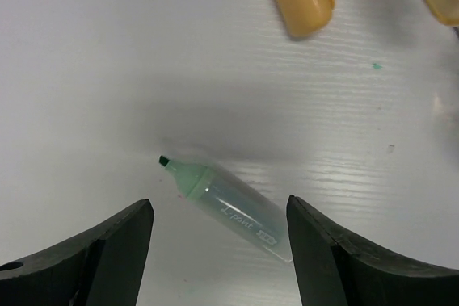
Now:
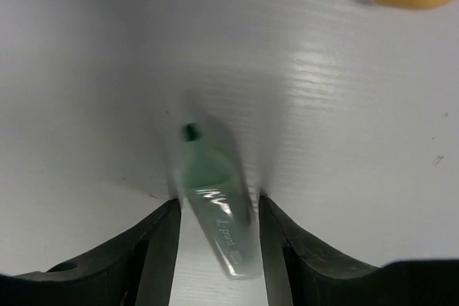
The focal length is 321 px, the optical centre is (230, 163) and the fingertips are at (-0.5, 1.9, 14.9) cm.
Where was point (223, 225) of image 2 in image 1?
[229, 212]
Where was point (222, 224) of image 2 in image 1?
[227, 211]
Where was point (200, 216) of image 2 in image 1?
[209, 212]
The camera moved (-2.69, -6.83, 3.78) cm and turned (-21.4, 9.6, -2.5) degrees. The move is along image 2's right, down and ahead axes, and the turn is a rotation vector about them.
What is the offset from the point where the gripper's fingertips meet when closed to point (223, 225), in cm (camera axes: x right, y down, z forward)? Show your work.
In image 1: (229, 212)
Lens distortion: small
With the camera's turn undone = (229, 212) rotated by (21.4, -9.6, 2.5) degrees = (174, 89)
Parallax in y = 89 - 225 = -136 px
Pixels from centre = 89 - 163 = -74 px
Depth = (focal length * move down - pixels from centre * move ahead) / parallax = (321 * (-6.83) - (-74) * 3.78) / (-136) = (-2192.43 - (-279.72)) / (-136) = -1912.71 / (-136) = 14.1 cm
Right of the camera = (x - centre x) * depth / focal length = (223 - 230) * 14.1 / 321 = -0.3 cm
Down from the camera = (y - centre y) * depth / focal length = (225 - 163) * 14.1 / 321 = 2.7 cm
From the fingertips = (right, down, depth) - fingertips = (-0.3, 2.7, 14.1) - (-0.5, 1.9, 14.9) = (0.2, 0.8, -0.8) cm
Between the fingers? yes
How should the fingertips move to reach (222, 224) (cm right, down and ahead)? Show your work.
In image 1: (227, 211)
Lens distortion: small
With the camera's turn undone = (227, 211) rotated by (21.4, -9.6, 2.5) degrees = (172, 88)
Parallax in y = 88 - 224 = -136 px
Pixels from centre = 88 - 163 = -75 px
Depth = (focal length * move down - pixels from centre * move ahead) / parallax = (321 * (-6.83) - (-75) * 3.78) / (-136) = (-2192.43 - (-283.5)) / (-136) = -1908.93 / (-136) = 14.0 cm
Right of the camera = (x - centre x) * depth / focal length = (222 - 230) * 14.0 / 321 = -0.3 cm
Down from the camera = (y - centre y) * depth / focal length = (224 - 163) * 14.0 / 321 = 2.7 cm
From the fingertips = (right, down, depth) - fingertips = (-0.3, 2.7, 14.0) - (-0.5, 1.9, 14.9) = (0.2, 0.8, -0.9) cm
Between the fingers? yes
